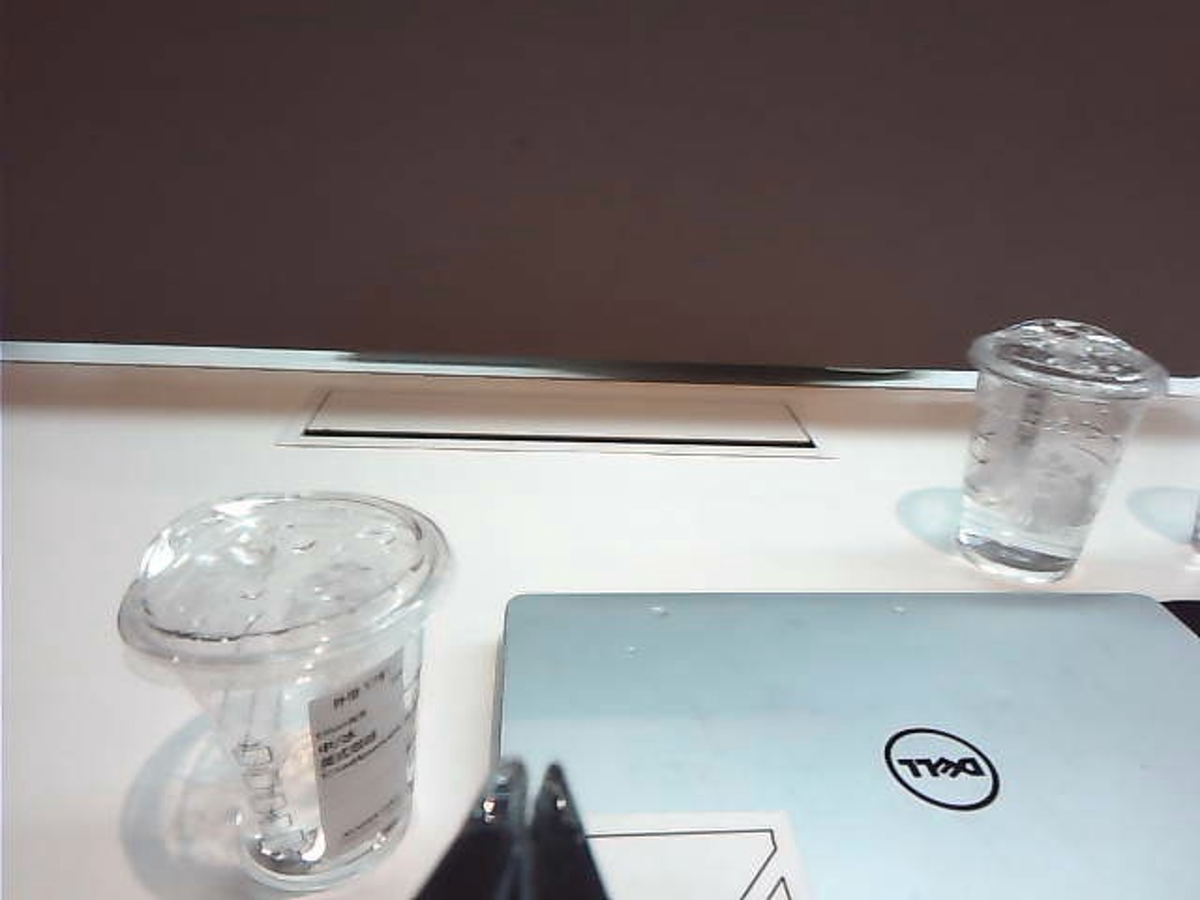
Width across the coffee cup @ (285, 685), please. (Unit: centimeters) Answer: Somewhere near 8.4 cm.
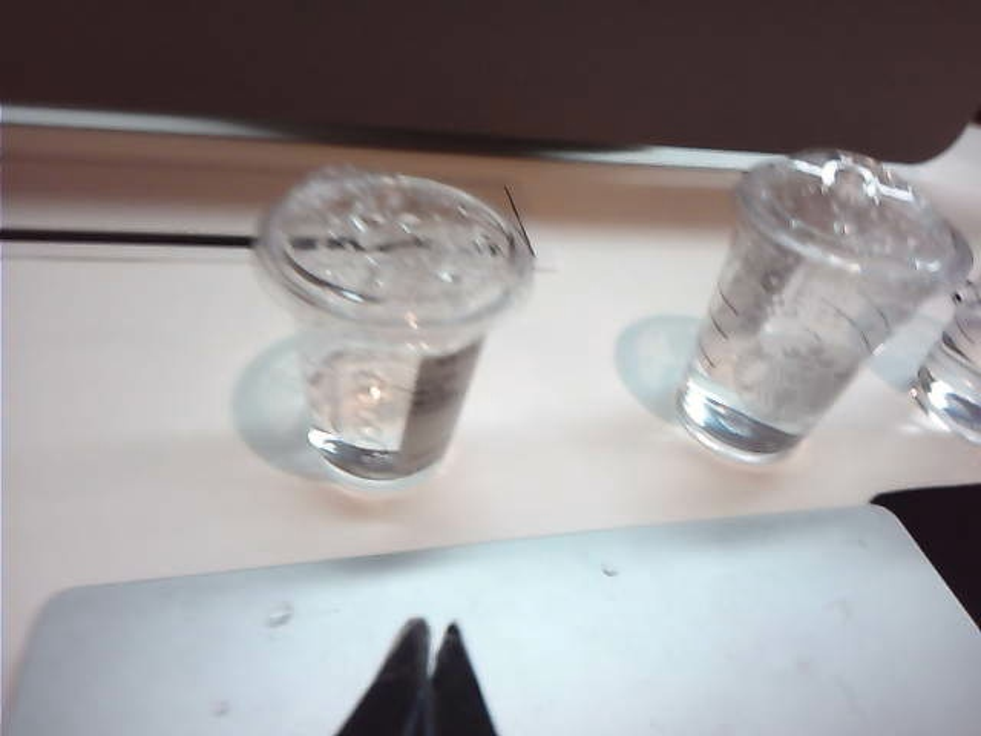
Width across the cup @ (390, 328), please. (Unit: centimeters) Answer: Somewhere near 8.1 cm.
